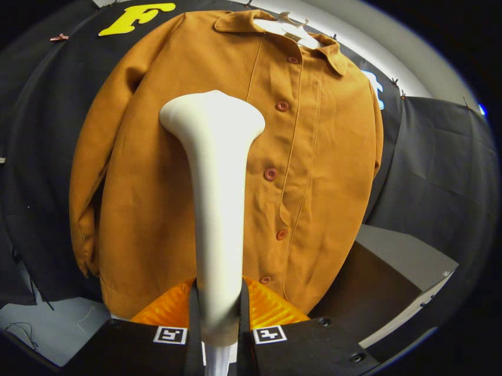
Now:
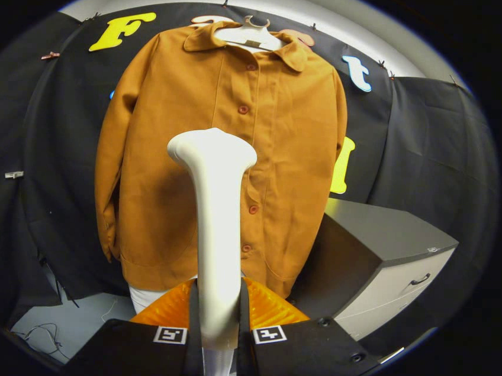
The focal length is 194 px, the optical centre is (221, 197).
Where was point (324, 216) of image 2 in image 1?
[354, 242]
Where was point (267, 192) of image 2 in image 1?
[300, 213]
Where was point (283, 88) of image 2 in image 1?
[326, 90]
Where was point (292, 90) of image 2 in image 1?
[334, 94]
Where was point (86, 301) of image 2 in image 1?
[61, 304]
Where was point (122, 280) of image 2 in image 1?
[100, 289]
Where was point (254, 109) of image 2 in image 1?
[295, 108]
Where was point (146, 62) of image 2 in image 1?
[164, 37]
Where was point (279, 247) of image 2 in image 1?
[303, 277]
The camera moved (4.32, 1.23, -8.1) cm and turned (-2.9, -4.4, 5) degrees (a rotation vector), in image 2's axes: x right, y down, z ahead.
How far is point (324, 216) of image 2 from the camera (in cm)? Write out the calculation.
In image 1: (354, 242)
Lens distortion: too large to triangulate
Depth ≈ 32.1 cm
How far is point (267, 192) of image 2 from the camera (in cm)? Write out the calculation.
In image 1: (300, 213)
Lens distortion: too large to triangulate
Depth ≈ 30.2 cm
